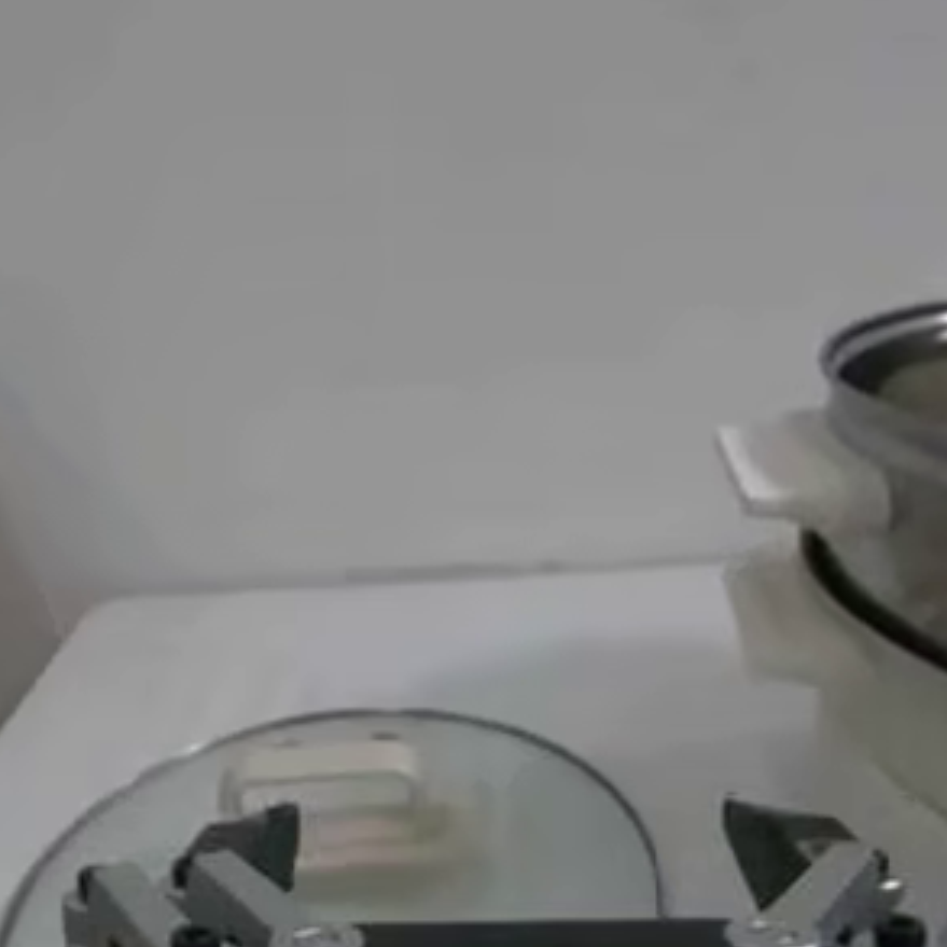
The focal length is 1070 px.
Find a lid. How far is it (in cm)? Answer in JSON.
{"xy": [502, 832], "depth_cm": 49.7}
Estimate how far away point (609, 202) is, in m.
0.676
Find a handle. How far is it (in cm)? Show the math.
Position in the image: (806, 483)
Edge pixels: (732, 483), (874, 467)
Size in pixels = √((874 - 732)² + (483 - 467)²) = 143 px
True size ≈ 4.4 cm
Depth = focal length · true size / size in pixels = 1070 · 4.4 / 143 = 32.9 cm
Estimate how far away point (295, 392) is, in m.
0.729
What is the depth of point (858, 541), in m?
0.350
